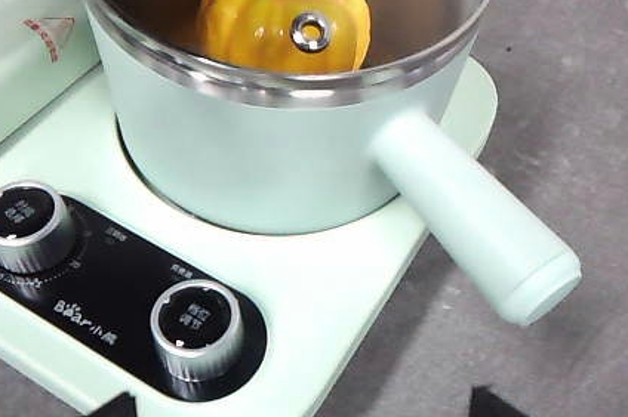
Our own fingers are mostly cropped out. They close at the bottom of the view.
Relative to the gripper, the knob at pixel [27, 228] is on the left.
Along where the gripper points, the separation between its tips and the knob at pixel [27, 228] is 14 centimetres.
